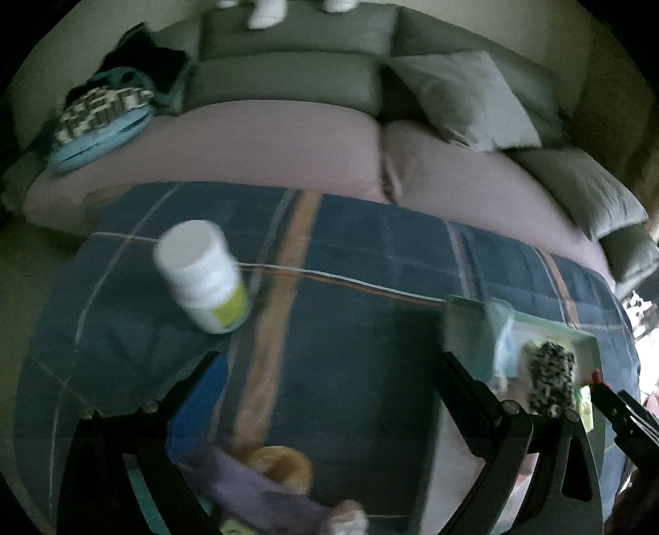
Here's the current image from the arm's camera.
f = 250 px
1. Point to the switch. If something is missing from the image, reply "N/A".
N/A
2. Give a pixel on the white pill bottle, and its distance along the optical axis in centimetres. If something is missing from the image, reply "N/A".
202,276, 16 cm
3. how far away is point 333,69 from point 458,206
Roughly is fine. Tell me briefly.
65 cm
4. I'd like the distance from the camera to the blue plaid blanket seen at 363,350. Roughly is fine. Tell me briefly. If something is missing from the image, reply "N/A".
Maybe 22 cm.
